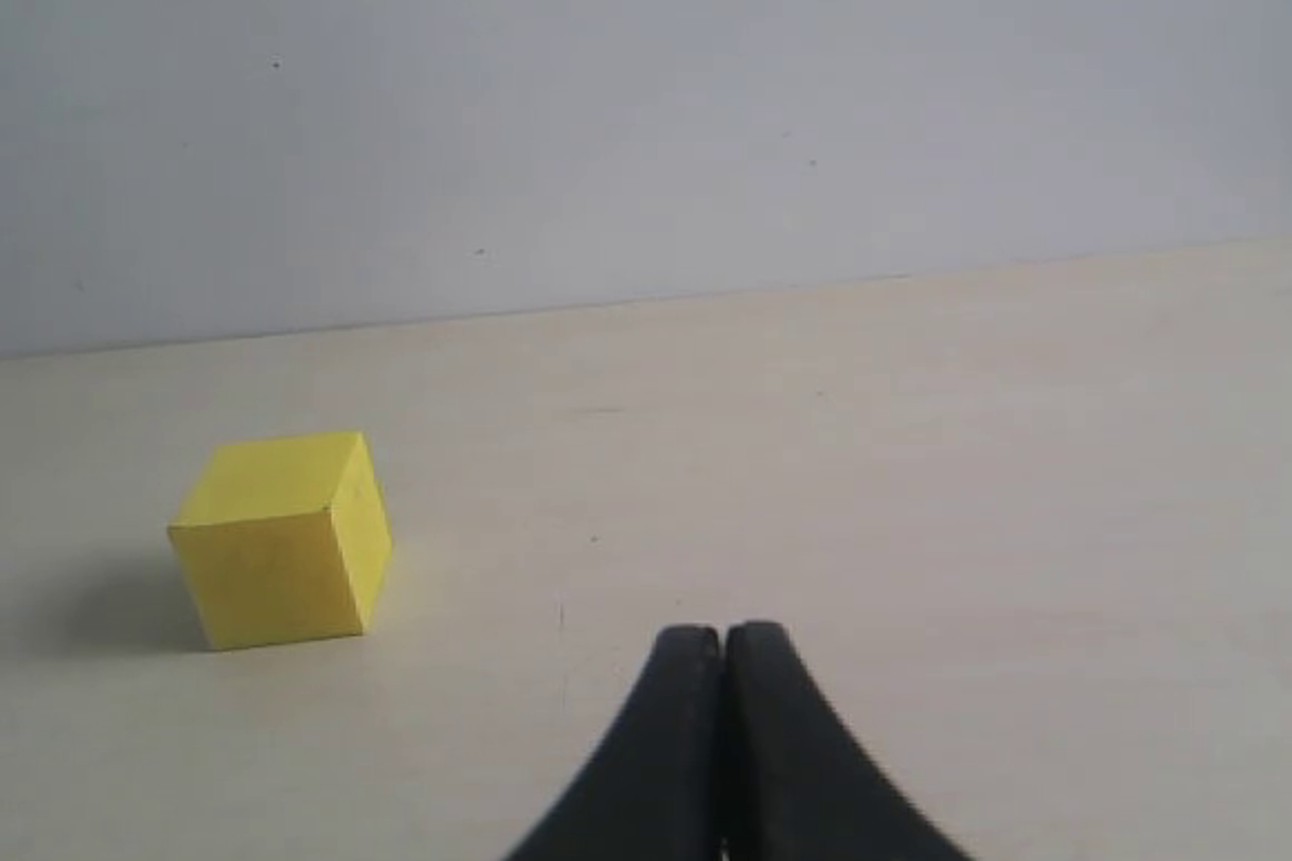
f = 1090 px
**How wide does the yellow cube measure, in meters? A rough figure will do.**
0.08 metres

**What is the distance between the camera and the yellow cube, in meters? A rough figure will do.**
0.39 metres

